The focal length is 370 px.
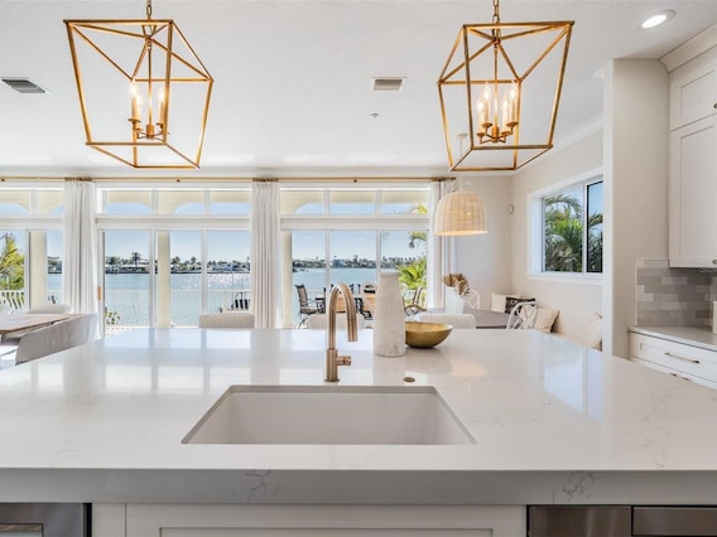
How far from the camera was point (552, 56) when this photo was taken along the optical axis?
102 inches

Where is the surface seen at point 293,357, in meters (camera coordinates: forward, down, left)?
(1.37, 0.33, 0.24)

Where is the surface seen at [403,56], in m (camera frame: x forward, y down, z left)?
(2.56, -1.45, -0.30)

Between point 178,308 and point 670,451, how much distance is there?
6.17 metres

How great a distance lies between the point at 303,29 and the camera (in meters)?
2.25

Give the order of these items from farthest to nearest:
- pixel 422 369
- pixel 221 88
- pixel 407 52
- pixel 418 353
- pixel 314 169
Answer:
pixel 314 169 > pixel 221 88 > pixel 407 52 > pixel 418 353 > pixel 422 369

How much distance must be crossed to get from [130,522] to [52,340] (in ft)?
9.85

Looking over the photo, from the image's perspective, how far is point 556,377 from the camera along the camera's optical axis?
1155 millimetres

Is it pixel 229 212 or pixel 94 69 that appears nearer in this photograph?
pixel 94 69

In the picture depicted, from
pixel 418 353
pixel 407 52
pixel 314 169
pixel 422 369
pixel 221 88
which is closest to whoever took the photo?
pixel 422 369

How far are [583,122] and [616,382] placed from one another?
3.72 m

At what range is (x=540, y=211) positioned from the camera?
17.4 feet

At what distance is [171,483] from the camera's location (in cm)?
60

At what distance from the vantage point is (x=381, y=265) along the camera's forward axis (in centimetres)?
595

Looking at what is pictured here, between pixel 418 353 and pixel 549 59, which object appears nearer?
pixel 418 353

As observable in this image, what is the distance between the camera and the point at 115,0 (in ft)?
6.38

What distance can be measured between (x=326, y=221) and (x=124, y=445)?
5.22 m

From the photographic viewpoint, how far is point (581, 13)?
2168mm

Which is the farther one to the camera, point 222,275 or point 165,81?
point 222,275

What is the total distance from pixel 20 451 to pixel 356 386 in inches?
28.9

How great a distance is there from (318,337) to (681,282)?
2.50m

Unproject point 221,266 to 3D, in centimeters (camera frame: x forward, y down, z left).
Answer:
(578, -3, 217)

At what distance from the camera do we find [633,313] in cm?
260
